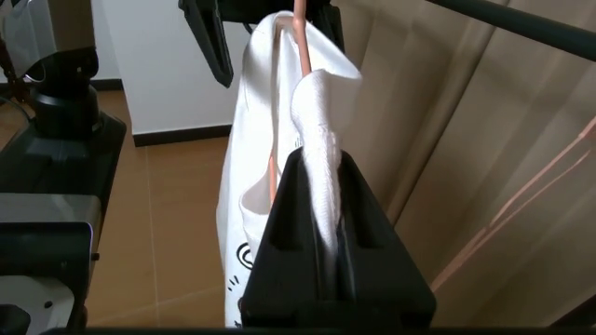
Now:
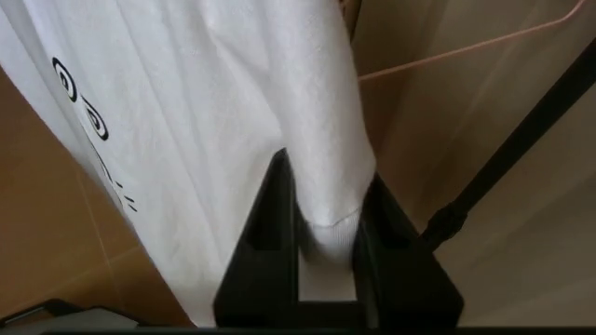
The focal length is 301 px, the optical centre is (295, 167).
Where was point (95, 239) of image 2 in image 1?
[152, 276]
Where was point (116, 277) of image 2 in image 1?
[162, 319]
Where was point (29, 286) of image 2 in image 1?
[89, 306]
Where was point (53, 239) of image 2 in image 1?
[119, 267]
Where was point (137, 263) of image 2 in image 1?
[182, 310]
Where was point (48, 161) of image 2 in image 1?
[132, 195]
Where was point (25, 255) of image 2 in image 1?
[94, 276]
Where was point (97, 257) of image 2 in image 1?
[150, 294]
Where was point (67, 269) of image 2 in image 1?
[123, 299]
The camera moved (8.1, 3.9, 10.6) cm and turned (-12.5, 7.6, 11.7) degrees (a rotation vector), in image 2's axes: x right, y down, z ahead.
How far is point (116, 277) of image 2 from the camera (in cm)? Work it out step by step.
Match in image 1: (162, 319)
Lens distortion: small
With the camera's turn undone = (162, 319) rotated by (12.5, -7.6, -11.7) degrees = (153, 277)
Disparity in x = 153 - 116 = 37 px
Pixels from centre = 153 - 295 = -142 px
Depth = (focal length × move right - pixels from centre × move ahead) / disparity = (301 × 8.1 - (-142) × 10.6) / 37 = (2438.1 - (-1505.2)) / 37 = 3943.3 / 37 = 106.6 cm
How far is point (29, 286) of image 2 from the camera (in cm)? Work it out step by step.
Match in image 1: (89, 306)
Lens distortion: too large to triangulate
Depth by eye ≈ 99.5 cm
